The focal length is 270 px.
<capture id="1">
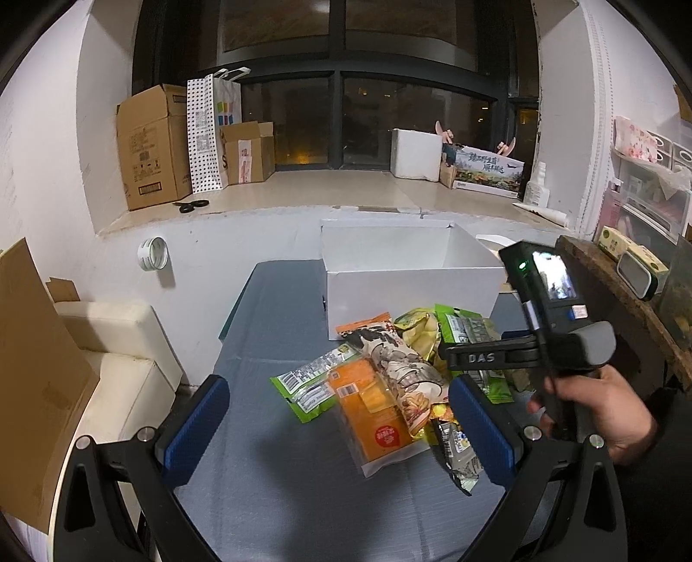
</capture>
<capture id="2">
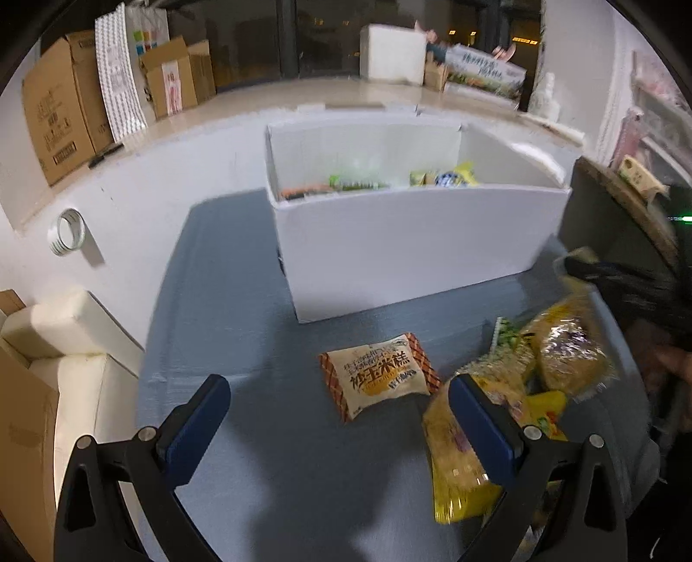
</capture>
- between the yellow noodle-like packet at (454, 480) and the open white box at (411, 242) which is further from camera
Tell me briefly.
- the open white box
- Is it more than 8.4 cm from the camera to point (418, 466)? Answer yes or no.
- yes
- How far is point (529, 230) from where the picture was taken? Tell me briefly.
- Approximately 20.8 cm.
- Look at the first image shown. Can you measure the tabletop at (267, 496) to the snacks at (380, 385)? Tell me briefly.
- Best guess: 17.4 cm.
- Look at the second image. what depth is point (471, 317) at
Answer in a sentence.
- Its depth is about 23.1 cm.
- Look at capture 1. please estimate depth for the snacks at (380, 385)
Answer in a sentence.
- That's 27.9 cm.
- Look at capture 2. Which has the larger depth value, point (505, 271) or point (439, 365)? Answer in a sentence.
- My answer is point (505, 271).
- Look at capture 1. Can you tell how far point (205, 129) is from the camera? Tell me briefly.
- About 61.1 cm.
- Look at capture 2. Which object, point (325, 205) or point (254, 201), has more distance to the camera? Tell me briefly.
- point (254, 201)
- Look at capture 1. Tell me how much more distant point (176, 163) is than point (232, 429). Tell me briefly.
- by 33.9 cm
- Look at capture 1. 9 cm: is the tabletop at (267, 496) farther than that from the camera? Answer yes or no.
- yes
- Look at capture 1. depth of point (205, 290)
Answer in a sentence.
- That's 65.0 cm.
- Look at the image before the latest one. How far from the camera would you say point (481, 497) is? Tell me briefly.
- Estimated at 19.8 cm.
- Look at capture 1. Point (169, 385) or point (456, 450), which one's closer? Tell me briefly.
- Going with point (456, 450).
